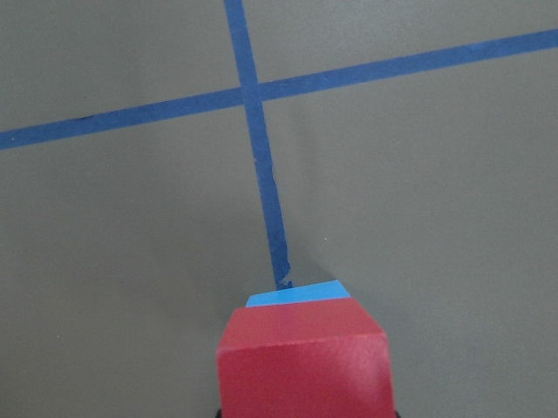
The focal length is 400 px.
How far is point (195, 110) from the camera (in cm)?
22.1
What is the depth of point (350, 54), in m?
0.218
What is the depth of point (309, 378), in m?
0.124
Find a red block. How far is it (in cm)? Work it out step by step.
Pixel: (309, 359)
Edge pixels: (217, 357), (388, 357)
Size in the image = 388 - 217 = 171 px
True size ≈ 5.3 cm
Depth = focal length * true size / size in the image = 400 * 5.3 / 171 = 12.4 cm
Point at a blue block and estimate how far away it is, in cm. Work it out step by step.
Pixel: (332, 289)
Edge pixels: (249, 298), (344, 288)
Size in the image = sqrt((344 - 249)^2 + (298 - 288)^2) = 96 px
True size ≈ 4.8 cm
Depth = focal length * true size / size in the image = 400 * 4.8 / 96 = 20.0 cm
